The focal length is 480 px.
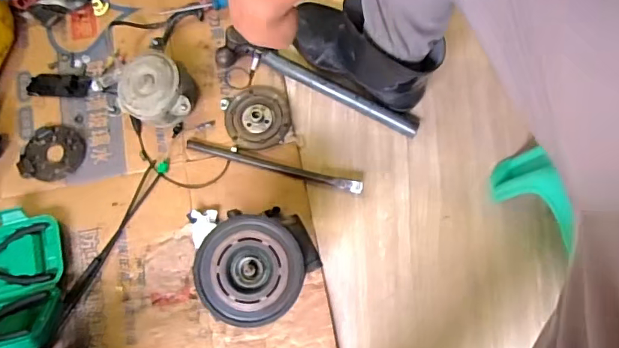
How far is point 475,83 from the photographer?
0.74 metres

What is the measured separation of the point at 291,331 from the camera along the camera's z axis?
661mm

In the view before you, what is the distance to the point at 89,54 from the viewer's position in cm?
77.2

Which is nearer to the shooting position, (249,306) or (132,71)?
(249,306)

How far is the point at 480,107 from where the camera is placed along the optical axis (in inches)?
29.31

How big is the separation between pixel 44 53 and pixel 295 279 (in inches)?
23.20

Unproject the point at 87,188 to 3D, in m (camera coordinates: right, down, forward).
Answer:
(-0.337, 0.021, 0.723)

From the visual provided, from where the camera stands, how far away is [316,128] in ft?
2.44

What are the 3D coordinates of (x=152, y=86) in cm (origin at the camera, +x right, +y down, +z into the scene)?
(-22.6, -12.6, 68.7)

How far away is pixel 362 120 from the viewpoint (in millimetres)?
742

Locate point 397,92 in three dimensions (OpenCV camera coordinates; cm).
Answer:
(12.6, -11.7, 68.0)

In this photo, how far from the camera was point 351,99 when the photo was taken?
2.382 ft

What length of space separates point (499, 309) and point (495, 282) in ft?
0.12

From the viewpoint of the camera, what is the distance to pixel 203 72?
762 mm

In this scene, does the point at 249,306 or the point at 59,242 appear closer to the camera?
the point at 249,306

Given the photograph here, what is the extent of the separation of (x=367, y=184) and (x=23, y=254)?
51.2 cm

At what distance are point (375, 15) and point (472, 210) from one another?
32.6 cm

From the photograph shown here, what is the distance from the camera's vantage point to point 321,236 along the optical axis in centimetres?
69.8

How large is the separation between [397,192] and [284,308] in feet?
0.95

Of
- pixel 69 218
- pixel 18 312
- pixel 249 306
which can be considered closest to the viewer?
pixel 249 306

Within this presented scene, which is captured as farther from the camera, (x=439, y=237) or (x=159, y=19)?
(x=159, y=19)

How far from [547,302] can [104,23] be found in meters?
0.81

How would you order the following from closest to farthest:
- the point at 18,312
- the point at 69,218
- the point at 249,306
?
the point at 249,306, the point at 18,312, the point at 69,218
